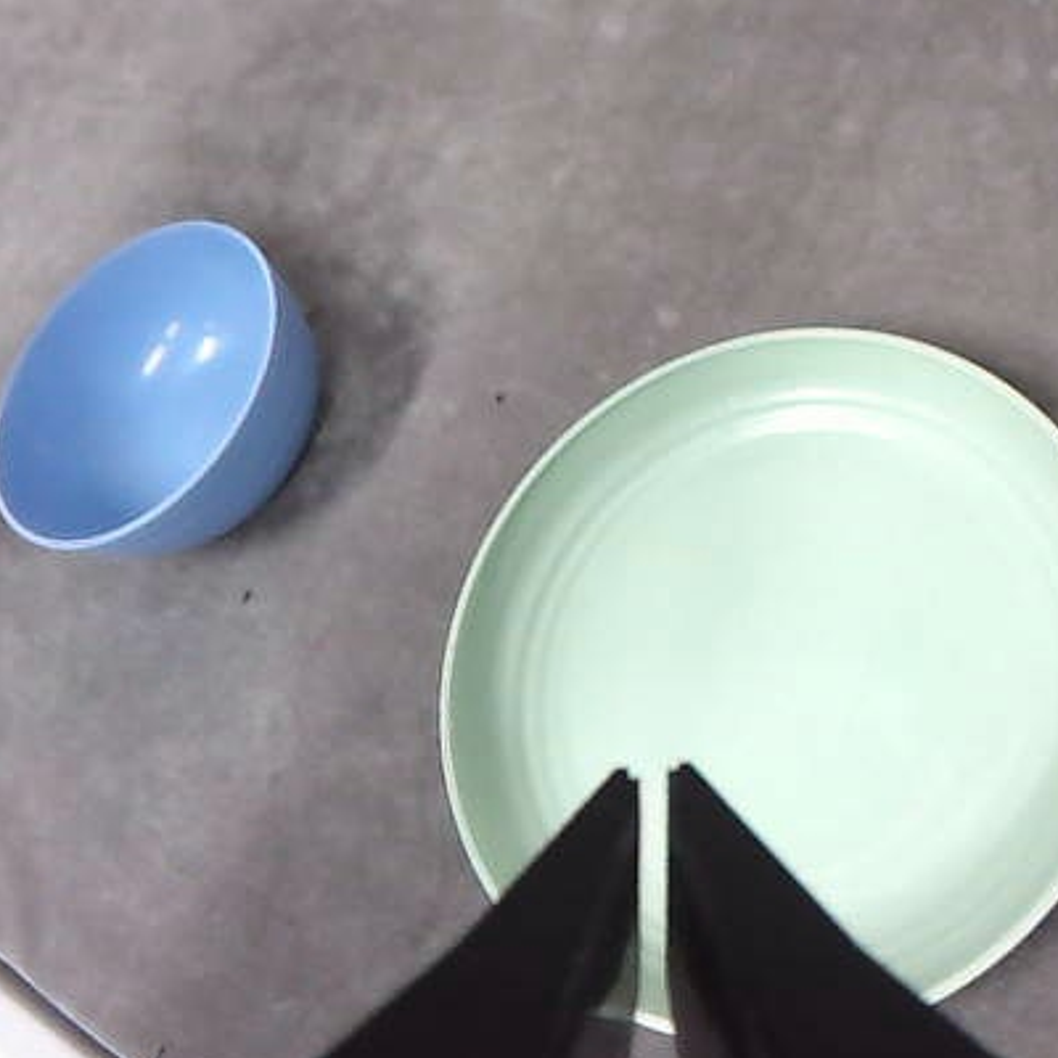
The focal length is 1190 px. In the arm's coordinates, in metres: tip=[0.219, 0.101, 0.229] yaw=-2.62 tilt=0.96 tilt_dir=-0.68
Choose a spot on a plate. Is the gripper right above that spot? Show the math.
Plate: pixel (800, 657)
Going straight down, the gripper lands at: (1039, 1024)
Error right in the picture ≈ -0.049 m
Error up in the picture ≈ 0.097 m
Picture right, in the arm's axes = (cos(yaw), sin(yaw)) = (cos(-2.62), sin(-2.62)) = (-0.867, -0.498)
Picture up, in the arm's axes = (-sin(yaw), cos(yaw)) = (0.498, -0.867)
Move = error right × picture right + error up × picture up = -0.049 × (-0.867, -0.498) + 0.097 × (0.498, -0.867) = (0.091, -0.060) m
New position = tip + move = (0.219, 0.101) + (0.091, -0.060) = (0.310, 0.041) m
Length of the move = √(0.091² + (-0.060)²) = 0.109 m
Lined up (within 0.02 m)? 0.109 ≥ 0.02, so no
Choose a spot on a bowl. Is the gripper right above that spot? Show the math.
Bowl: pixel (154, 390)
Going straight down, the gripper lands at: (1039, 1024)
Error right in the picture ≈ -0.312 m
Error up in the picture ≈ 0.251 m
Picture right, in the arm's axes = (cos(yaw), sin(yaw)) = (cos(-2.62), sin(-2.62)) = (-0.867, -0.498)
Picture up, in the arm's axes = (-sin(yaw), cos(yaw)) = (0.498, -0.867)
Move = error right × picture right + error up × picture up = -0.312 × (-0.867, -0.498) + 0.251 × (0.498, -0.867) = (0.396, -0.062) m
New position = tip + move = (0.219, 0.101) + (0.396, -0.062) = (0.615, 0.039) m
Length of the move = √(0.396² + (-0.062)²) = 0.401 m
Lined up (within 0.02 m)? 0.401 ≥ 0.02, so no
